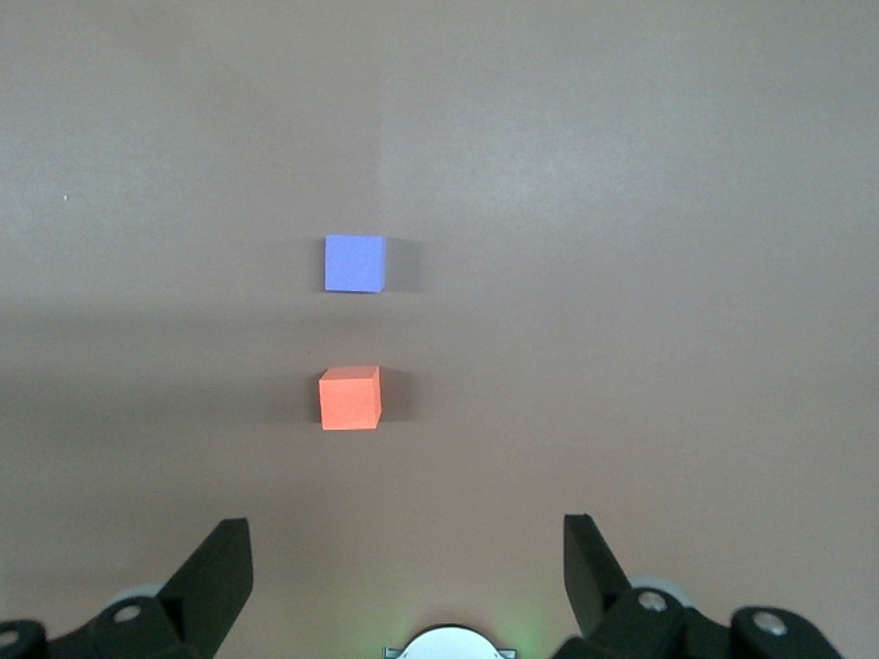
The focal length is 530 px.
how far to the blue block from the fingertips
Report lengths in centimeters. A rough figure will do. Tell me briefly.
Straight-line range from the fingertips to the blue block: 44cm.
